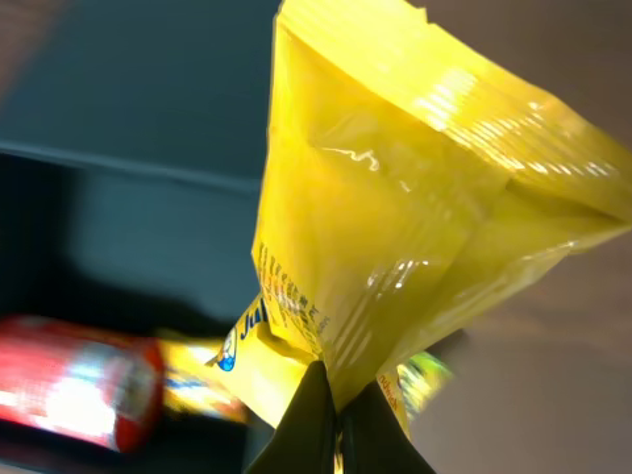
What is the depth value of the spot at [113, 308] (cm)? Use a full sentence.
Seen from the camera, the spot at [113, 308] lies at a depth of 32.7 centimetres.
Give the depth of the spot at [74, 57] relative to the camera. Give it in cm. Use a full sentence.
The estimated depth of the spot at [74, 57] from the camera is 27.9 centimetres.
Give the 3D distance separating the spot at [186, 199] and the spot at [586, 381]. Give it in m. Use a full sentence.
A straight line from the spot at [186, 199] to the spot at [586, 381] would be 0.302 metres long.
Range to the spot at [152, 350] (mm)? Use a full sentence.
From where the picture was taken, the spot at [152, 350] is about 285 millimetres away.
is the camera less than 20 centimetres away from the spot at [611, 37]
no
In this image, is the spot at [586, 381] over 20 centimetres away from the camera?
yes
